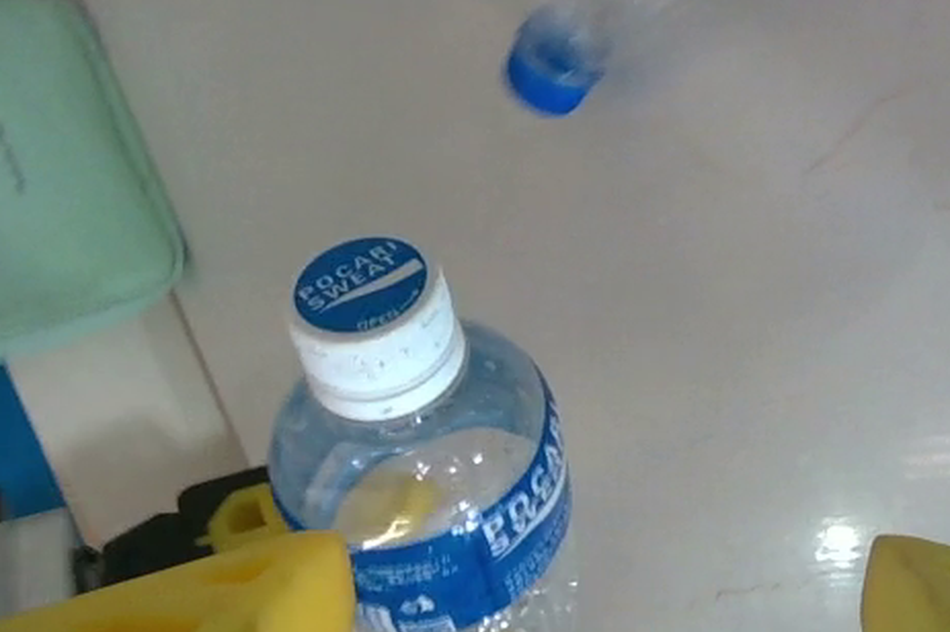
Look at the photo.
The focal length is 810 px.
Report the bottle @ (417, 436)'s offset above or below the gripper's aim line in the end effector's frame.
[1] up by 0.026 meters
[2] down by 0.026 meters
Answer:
2
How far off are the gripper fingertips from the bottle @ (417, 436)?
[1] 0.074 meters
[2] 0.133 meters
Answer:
1
